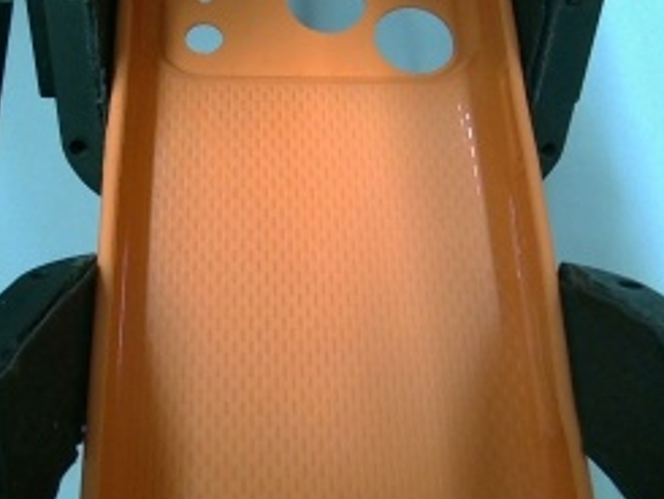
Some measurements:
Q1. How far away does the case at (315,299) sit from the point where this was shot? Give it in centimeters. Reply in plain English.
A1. Relative to the camera, the case at (315,299) sits at a depth of 9.3cm.

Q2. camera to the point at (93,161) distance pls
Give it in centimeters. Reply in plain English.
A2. The point at (93,161) has a depth from the camera of 9.5cm.

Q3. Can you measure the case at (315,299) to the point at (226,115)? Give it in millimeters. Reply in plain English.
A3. The distance of the case at (315,299) from the point at (226,115) is about 36mm.

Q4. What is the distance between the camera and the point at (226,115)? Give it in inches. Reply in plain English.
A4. From where the picture was taken, the point at (226,115) is about 4.0in away.

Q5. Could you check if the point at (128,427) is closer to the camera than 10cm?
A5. Yep

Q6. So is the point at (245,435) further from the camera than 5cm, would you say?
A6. Yep

